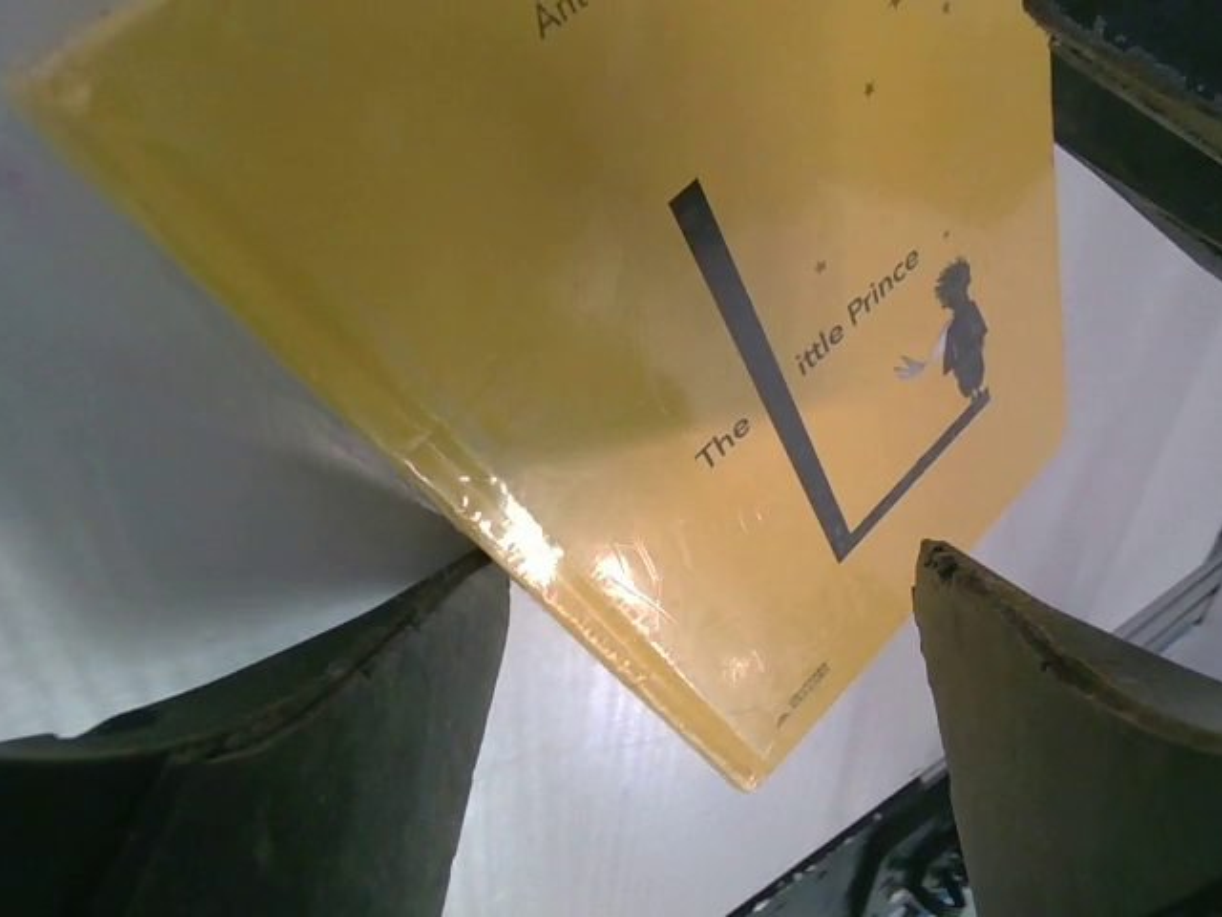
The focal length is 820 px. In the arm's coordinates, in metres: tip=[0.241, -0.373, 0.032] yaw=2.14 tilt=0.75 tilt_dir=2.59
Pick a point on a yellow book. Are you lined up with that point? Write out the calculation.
Yellow book: pixel (634, 239)
Going straight down, the gripper lands at: (686, 544)
Gap right in the picture ≈ -0.006 m
Gap up in the picture ≈ 0.058 m
Picture right, in the arm's axes = (cos(yaw), sin(yaw)) = (cos(2.14), sin(2.14)) = (-0.539, 0.842)
Picture up, in the arm's axes = (-sin(yaw), cos(yaw)) = (-0.842, -0.539)
Move = gap right × picture right + gap up × picture up = -0.006 × (-0.539, 0.842) + 0.058 × (-0.842, -0.539) = (-0.046, -0.036) m
Goal = tip + move = (0.241, -0.373) + (-0.046, -0.036) = (0.195, -0.409) m
Length of the move = √((-0.046)² + (-0.036)²) = 0.058 m
Lined up (within 0.02 m)? 0.058 ≥ 0.02, so no
